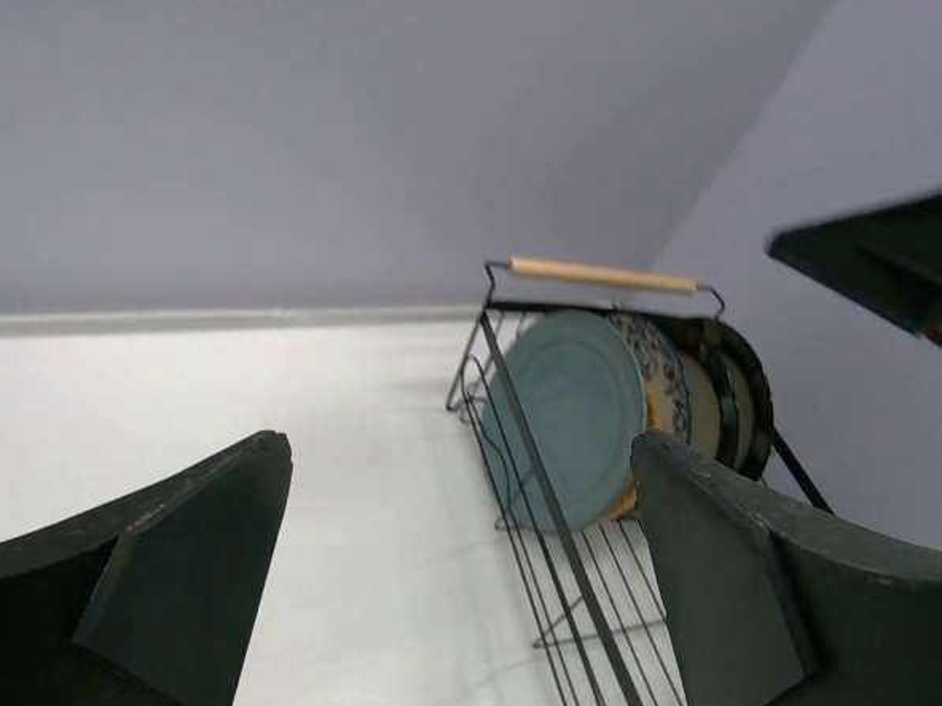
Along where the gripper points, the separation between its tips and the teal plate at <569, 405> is 26.4 centimeters.
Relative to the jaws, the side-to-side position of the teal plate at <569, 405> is 8.5 centimeters right.
